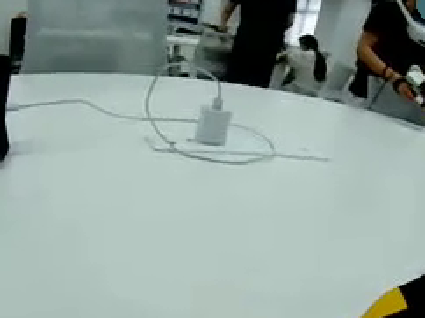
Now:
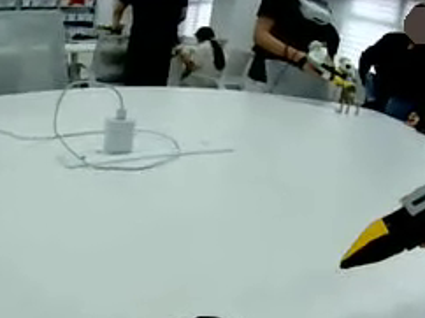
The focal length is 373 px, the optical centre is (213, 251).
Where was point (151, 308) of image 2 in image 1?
[219, 311]
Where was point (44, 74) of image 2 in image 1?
[144, 61]
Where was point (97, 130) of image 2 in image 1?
[190, 119]
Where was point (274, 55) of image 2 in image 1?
[374, 72]
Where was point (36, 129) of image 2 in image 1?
[126, 107]
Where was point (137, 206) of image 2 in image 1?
[222, 200]
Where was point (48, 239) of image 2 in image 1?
[120, 219]
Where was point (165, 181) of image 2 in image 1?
[255, 180]
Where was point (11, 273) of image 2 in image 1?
[73, 247]
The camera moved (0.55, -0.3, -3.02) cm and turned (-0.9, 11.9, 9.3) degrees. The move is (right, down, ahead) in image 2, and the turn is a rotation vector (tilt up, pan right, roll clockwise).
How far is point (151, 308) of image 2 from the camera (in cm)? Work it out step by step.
Same point in image 1: (219, 311)
Lens distortion: small
Corrected for the turn = (219, 311) rotated by (0.9, -11.9, -9.3) degrees = (150, 310)
Disparity in y = 310 - 308 = 2 px, too small to triangulate
Depth ~ 28.5 cm
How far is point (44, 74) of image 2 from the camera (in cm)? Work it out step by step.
Same point in image 1: (144, 61)
Lens distortion: too large to triangulate
Depth ~ 100.3 cm
